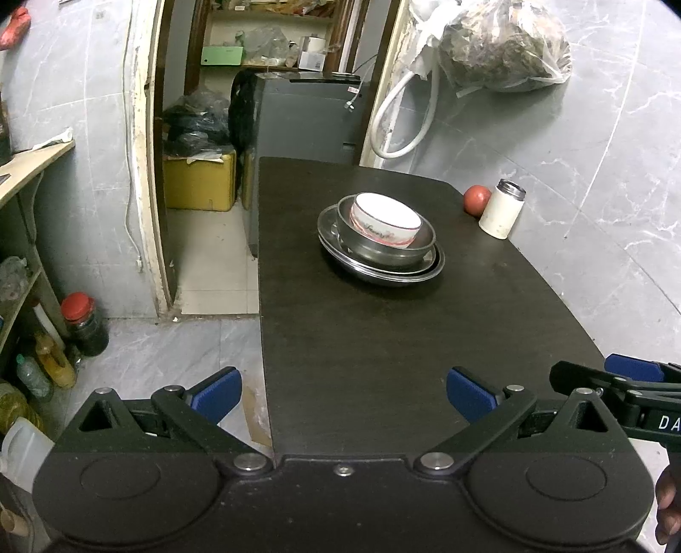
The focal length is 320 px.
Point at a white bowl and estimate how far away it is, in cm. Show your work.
Pixel: (384, 219)
Edge pixels: (353, 204), (415, 235)
Span in pixels = sqrt((415 - 353)**2 + (235 - 204)**2) = 69 px
True span ~ 8.1 cm
Distance = focal length * true span / span in pixels = 320 * 8.1 / 69 = 37.6 cm
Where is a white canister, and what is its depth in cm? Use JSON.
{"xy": [507, 200], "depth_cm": 52.8}
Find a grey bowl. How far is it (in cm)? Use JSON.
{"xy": [388, 256], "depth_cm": 35.6}
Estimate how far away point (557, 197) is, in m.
0.462
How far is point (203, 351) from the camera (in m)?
1.089
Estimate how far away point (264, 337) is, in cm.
28.0
